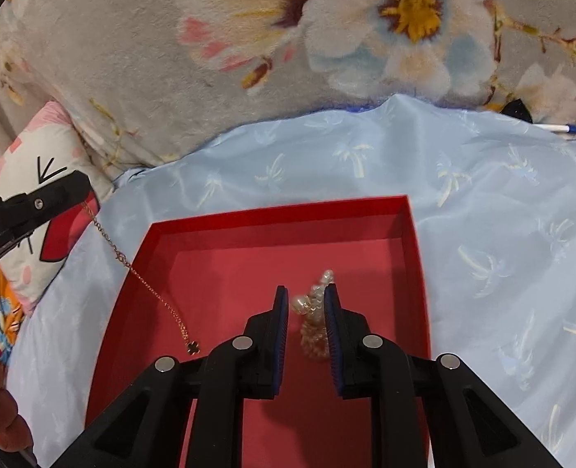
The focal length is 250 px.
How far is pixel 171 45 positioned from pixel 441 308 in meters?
0.392

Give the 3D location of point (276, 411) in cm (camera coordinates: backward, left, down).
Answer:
(-14.3, 1.0, 12.1)

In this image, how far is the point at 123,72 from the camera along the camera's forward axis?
258 millimetres

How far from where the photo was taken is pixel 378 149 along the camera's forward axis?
23.3 centimetres

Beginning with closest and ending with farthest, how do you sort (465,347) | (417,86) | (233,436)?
(233,436) < (465,347) < (417,86)

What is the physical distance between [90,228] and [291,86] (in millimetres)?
418

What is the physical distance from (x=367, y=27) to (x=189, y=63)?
0.218 m

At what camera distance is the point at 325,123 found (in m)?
0.289

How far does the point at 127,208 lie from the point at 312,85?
331 mm

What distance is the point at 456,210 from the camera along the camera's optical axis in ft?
0.590

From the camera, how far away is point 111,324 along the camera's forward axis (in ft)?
0.576

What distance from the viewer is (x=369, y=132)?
251mm

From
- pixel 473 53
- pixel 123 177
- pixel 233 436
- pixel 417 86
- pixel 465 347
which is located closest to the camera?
pixel 233 436

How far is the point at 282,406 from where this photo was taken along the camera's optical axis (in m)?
0.145

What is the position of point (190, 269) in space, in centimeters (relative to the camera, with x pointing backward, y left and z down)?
(-24.8, 10.1, 3.7)

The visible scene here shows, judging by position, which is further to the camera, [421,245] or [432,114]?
[432,114]

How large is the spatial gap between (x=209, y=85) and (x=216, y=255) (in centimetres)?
22.5

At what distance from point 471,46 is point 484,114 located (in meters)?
0.091

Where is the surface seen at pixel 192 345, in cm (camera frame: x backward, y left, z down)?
(-19.3, 8.3, 9.5)

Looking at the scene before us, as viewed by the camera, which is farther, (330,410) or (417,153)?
(417,153)

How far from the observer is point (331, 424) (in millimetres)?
128

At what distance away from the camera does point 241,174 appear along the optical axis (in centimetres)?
28.8

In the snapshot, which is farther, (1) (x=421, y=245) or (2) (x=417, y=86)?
(2) (x=417, y=86)
